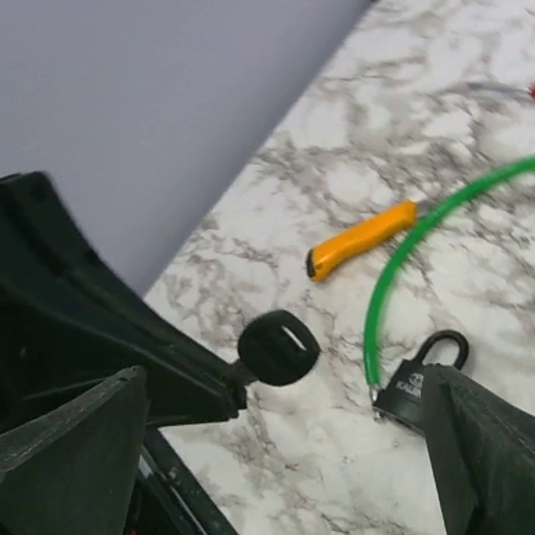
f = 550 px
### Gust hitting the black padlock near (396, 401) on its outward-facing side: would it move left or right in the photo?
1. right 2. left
2

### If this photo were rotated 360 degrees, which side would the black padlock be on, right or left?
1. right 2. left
1

